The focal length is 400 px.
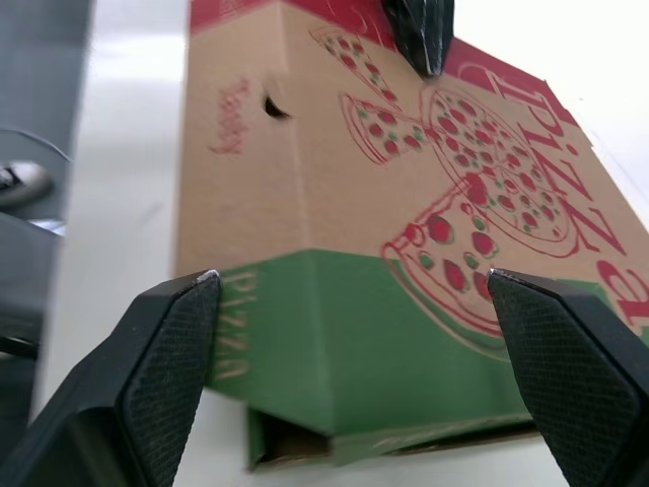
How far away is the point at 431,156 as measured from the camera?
0.158 meters

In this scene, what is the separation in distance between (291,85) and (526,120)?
15.4 cm

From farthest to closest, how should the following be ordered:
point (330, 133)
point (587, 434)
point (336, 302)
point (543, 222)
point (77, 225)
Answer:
point (77, 225)
point (543, 222)
point (330, 133)
point (336, 302)
point (587, 434)

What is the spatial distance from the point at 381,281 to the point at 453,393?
34 millimetres

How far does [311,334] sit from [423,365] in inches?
1.24

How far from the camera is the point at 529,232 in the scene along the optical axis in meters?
0.162

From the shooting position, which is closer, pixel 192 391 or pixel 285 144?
pixel 192 391

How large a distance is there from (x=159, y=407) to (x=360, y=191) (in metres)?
0.085

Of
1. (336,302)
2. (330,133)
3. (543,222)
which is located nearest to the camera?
(336,302)

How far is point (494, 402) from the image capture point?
107mm

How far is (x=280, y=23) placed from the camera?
155mm

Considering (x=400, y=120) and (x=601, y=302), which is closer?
(x=601, y=302)

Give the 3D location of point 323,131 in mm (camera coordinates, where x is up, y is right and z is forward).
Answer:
(38, 0, 134)

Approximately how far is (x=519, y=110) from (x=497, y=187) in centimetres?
8.7

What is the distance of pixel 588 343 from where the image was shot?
0.213ft

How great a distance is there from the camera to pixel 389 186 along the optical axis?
0.136 m

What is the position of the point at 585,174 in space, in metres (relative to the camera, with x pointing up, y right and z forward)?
(0.040, 0.146, 0.221)

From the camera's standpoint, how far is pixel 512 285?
95 millimetres

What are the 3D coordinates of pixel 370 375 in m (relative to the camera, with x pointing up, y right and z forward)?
(-0.031, 0.011, 0.094)

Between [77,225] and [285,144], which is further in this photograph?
[77,225]

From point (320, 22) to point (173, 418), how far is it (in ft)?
0.539

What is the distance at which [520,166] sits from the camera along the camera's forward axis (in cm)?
19.0

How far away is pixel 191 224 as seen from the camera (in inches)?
4.89
